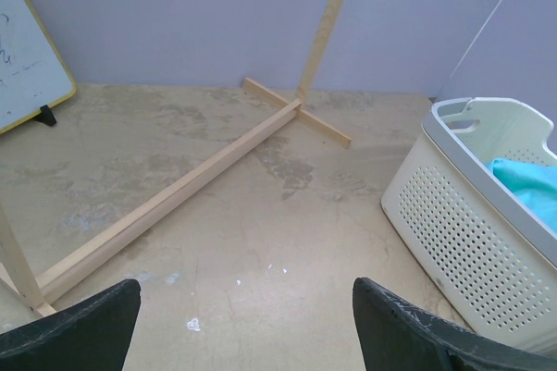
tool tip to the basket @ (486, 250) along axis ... 21 cm.
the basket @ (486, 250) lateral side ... Right.
